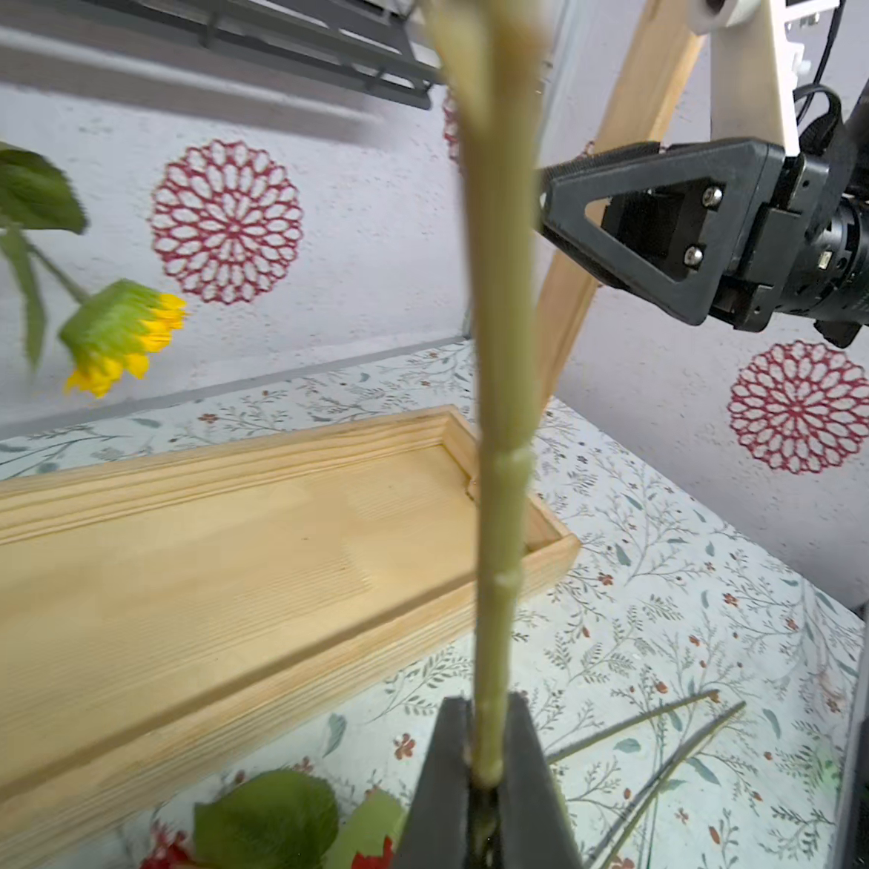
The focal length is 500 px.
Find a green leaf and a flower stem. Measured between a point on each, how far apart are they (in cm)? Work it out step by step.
Green leaf: pixel (270, 829), depth ≈ 28.6 cm
Flower stem: pixel (620, 727), depth ≈ 41.4 cm
Offset in the image plane ≈ 23.4 cm
Depth offset = 41.4 − 28.6 = 12.8 cm
Total distance = √(offset in the image plane² + depth offset²) = √(23.4² + 12.8²) = 26.7 cm
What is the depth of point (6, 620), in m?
0.335
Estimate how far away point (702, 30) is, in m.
0.213
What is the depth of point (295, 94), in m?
0.531
